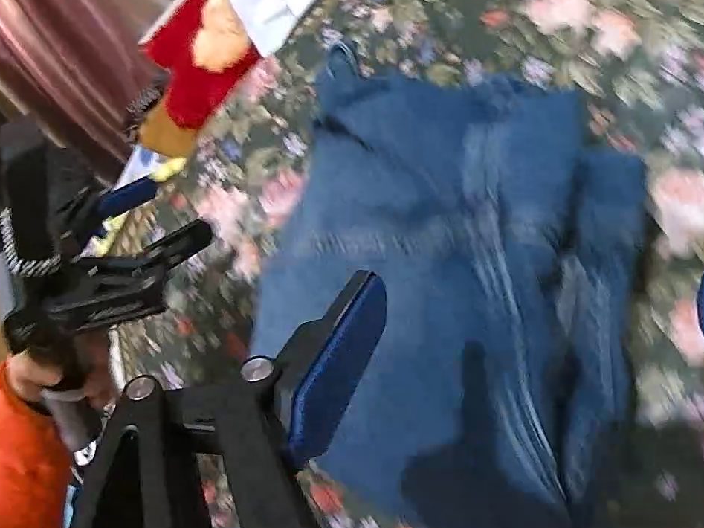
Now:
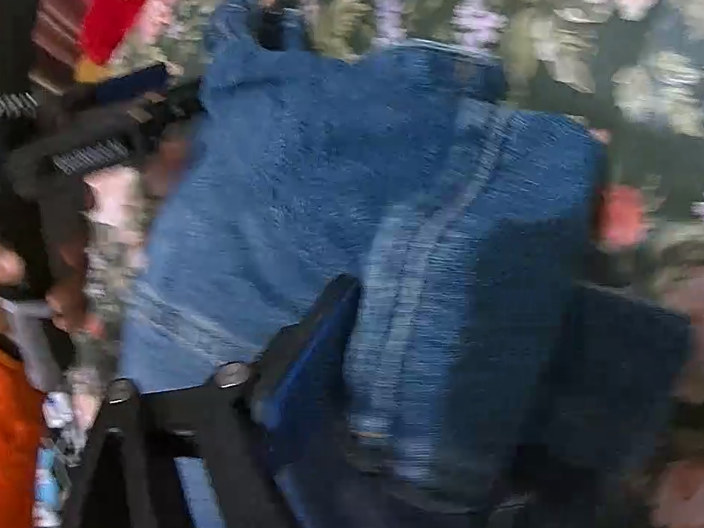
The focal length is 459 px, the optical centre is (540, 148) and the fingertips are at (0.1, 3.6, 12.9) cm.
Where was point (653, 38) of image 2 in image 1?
[633, 67]
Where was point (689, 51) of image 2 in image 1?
[652, 70]
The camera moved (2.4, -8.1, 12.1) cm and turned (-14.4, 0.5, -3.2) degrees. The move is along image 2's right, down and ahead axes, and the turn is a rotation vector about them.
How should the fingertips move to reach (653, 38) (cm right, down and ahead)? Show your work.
Same point in image 1: (633, 67)
Lens distortion: small
Without the rotation = (633, 67) rotated by (14.4, -0.5, 3.2) degrees = (644, -54)
Disparity in y = -54 - 38 = -92 px
Pixels from centre = -54 - 148 = -202 px
Depth = (focal length * move down - pixels from centre * move ahead) / disparity = (459 * (-8.1) - (-202) * 12.1) / (-92) = (-3717.9 - (-2444.2)) / (-92) = -1273.7 / (-92) = 13.8 cm
Right of the camera ≈ 3.6 cm
Down from the camera ≈ -3.5 cm
From the fingertips = (right, down, depth) - fingertips = (3.6, -3.5, 13.8) - (0.1, 3.6, 12.9) = (3.5, -7.1, 0.9) cm
If I closed now, would that point be between the fingertips? no
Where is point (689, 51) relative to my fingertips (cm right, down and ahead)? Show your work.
Same point in image 1: (652, 70)
Lens distortion: small
Without the rotation = (652, 70) rotated by (14.4, -0.5, 3.2) degrees = (664, -49)
Disparity in y = -49 - 51 = -100 px
Pixels from centre = -49 - 148 = -197 px
Depth = (focal length * move down - pixels from centre * move ahead) / disparity = (459 * (-8.1) - (-197) * 12.1) / (-100) = (-3717.9 - (-2383.7)) / (-100) = -1334.2 / (-100) = 13.3 cm
Right of the camera ≈ 4.6 cm
Down from the camera ≈ -3.0 cm
From the fingertips = (right, down, depth) - fingertips = (4.6, -3.0, 13.3) - (0.1, 3.6, 12.9) = (4.5, -6.6, 0.4) cm
If I closed now, would that point be between the fingertips? no
